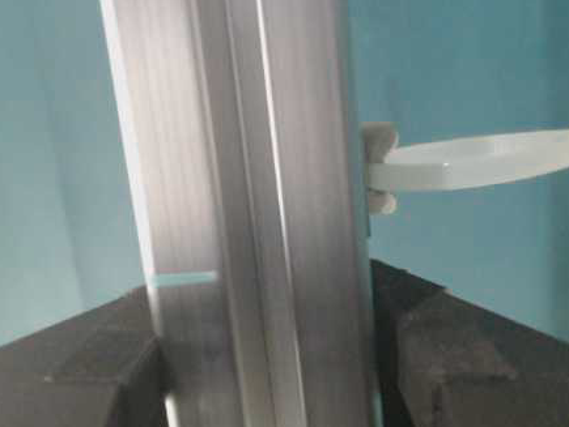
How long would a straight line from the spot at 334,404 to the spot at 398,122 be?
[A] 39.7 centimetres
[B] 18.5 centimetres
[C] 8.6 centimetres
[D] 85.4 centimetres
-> A
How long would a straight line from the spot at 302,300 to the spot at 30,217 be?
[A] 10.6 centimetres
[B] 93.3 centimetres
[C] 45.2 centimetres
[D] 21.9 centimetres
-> C
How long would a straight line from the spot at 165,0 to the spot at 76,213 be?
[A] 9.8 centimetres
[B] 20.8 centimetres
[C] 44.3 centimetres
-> C
